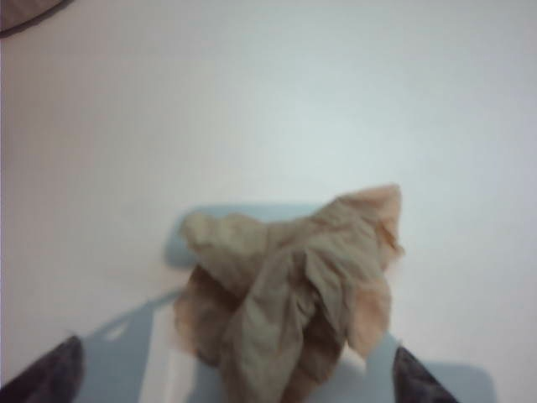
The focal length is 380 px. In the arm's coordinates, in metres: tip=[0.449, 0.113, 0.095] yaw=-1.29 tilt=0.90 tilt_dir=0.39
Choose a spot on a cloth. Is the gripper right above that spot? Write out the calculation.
Cloth: at (274, 300)
Going straight down, the gripper lands at: (247, 347)
Error right in the image ~ 0.008 m
Error up in the image ~ 0.012 m
Image right, in the arm's axes = (cos(yaw), sin(yaw)) = (cos(-1.29), sin(-1.29)) = (0.277, -0.961)
Image up, in the arm's axes = (-sin(yaw), cos(yaw)) = (0.961, 0.277)
Move = error right * image right + error up * image up = 0.008 * (0.277, -0.961) + 0.012 * (0.961, 0.277) = (0.014, -0.004) m
New position = tip + move = (0.449, 0.113) + (0.014, -0.004) = (0.463, 0.109) m
Length of the move = sqrt(0.014**2 + (-0.004)**2) = 0.015 m
Lined up (within 0.02 m)? 0.015 < 0.02, so yes
